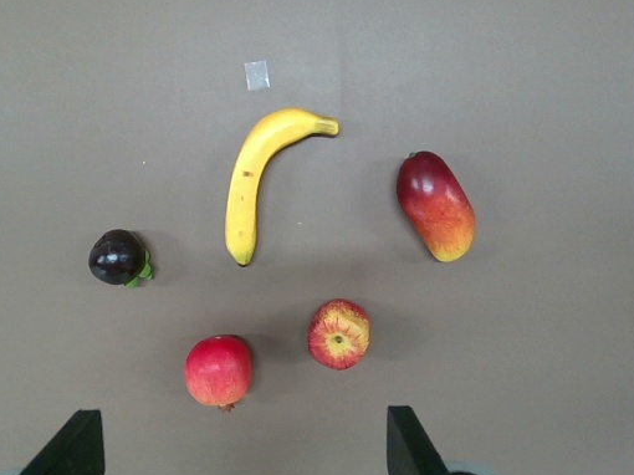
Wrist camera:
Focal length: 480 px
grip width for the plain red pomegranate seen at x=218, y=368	7.5 centimetres
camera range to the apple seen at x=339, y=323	50.6 centimetres
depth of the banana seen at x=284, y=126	50.6 centimetres
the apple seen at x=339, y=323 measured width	6.4 centimetres
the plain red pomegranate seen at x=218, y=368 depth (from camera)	52.5 centimetres
